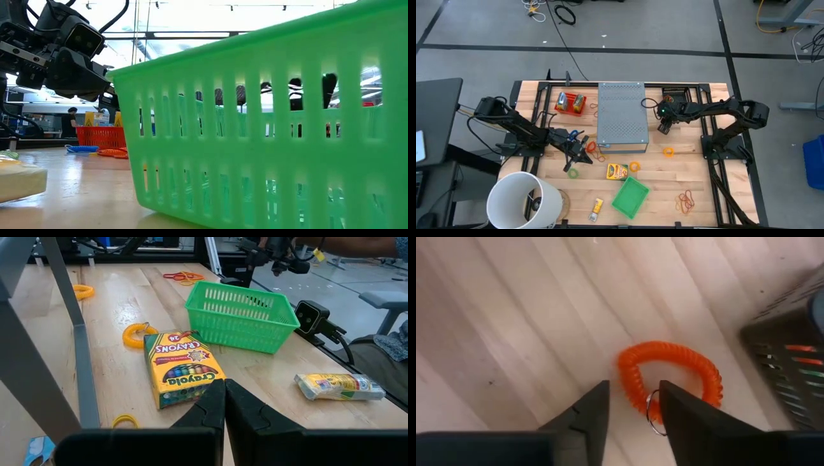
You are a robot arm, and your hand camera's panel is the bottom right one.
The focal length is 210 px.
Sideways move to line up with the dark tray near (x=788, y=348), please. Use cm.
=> right 6.8
